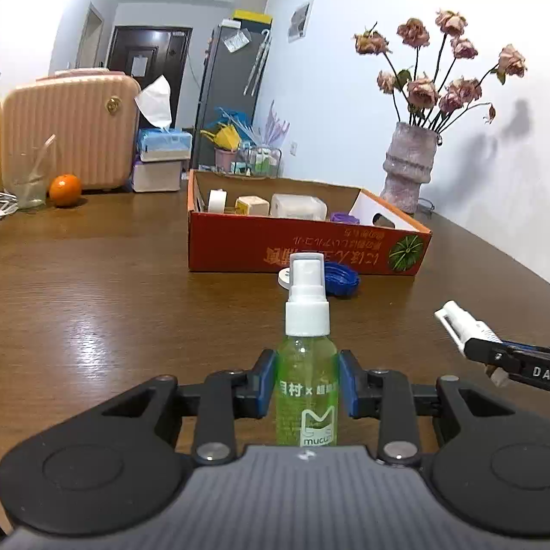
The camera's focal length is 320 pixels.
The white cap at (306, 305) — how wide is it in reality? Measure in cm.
1.6 cm
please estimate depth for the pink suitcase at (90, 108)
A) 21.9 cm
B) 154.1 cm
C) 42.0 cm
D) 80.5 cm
C
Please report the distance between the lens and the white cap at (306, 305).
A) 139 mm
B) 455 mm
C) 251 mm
A
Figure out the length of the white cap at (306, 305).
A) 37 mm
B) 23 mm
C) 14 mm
A
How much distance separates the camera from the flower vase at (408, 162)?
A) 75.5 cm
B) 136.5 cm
A
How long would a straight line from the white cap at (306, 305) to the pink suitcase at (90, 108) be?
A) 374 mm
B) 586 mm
B
